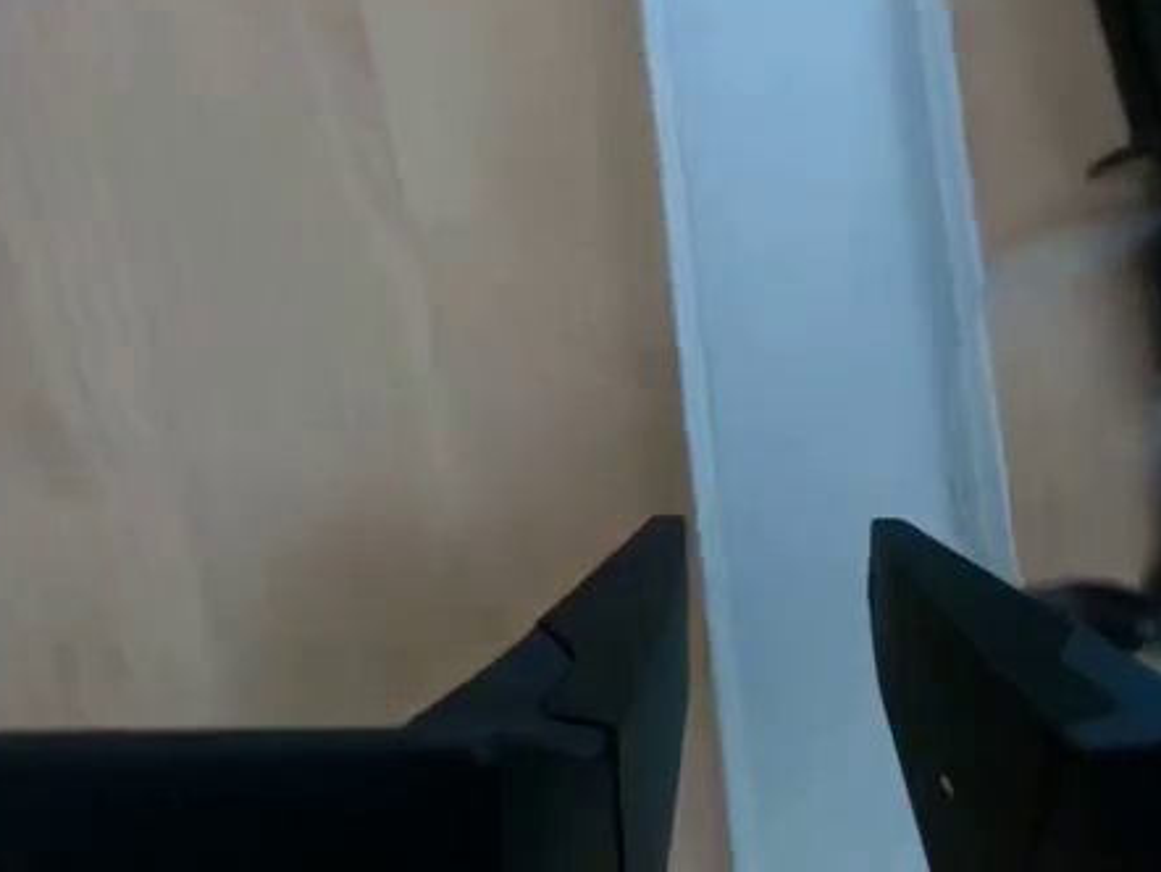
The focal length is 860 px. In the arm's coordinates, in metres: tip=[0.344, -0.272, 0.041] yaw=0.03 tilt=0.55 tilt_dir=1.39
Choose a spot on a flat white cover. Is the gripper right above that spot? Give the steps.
Flat white cover: pixel (799, 240)
Where the gripper would land: (721, 549)
Gap right in the image ≈ 0.013 m
Gap up in the image ≈ 0.054 m
Image right, in the arm's axes = (cos(yaw), sin(yaw)) = (cos(0.03), sin(0.03)) = (1.000, 0.030)
Image up, in the arm's axes = (-sin(yaw), cos(yaw)) = (-0.030, 1.000)
Move = gap right · image right + gap up · image up = 0.013 · (1.000, 0.030) + 0.054 · (-0.030, 1.000) = (0.011, 0.054) m
New position = tip + move = (0.344, -0.272) + (0.011, 0.054) = (0.355, -0.218) m
Length of the move = √(0.011² + 0.054²) = 0.055 m
Lined up (within 0.02 m)? 0.055 ≥ 0.02, so no
